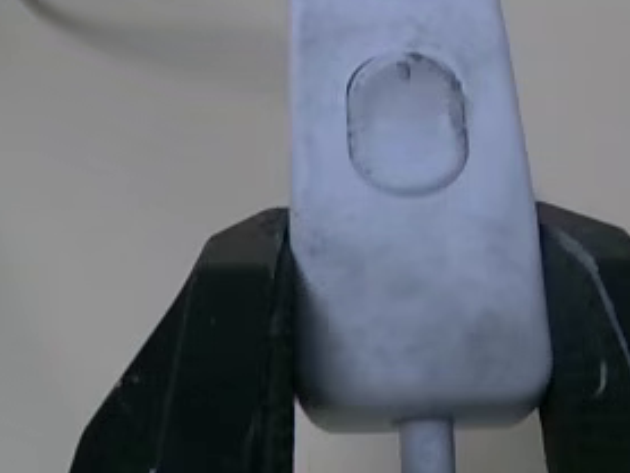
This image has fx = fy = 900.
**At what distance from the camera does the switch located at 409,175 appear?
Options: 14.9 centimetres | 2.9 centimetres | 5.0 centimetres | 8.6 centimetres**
8.6 centimetres

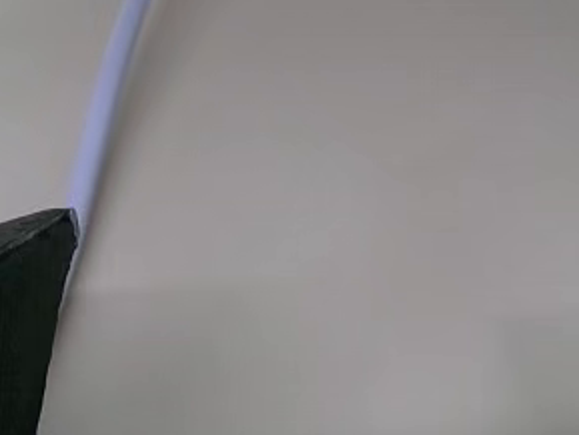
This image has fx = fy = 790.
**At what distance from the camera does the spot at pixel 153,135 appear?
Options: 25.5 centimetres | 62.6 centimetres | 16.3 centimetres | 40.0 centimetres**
16.3 centimetres

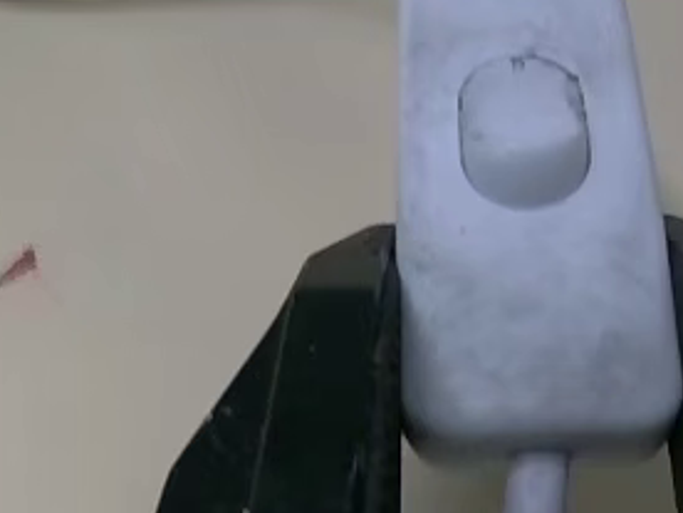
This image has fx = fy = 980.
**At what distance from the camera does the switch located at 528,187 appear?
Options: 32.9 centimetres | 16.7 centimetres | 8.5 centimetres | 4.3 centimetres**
8.5 centimetres

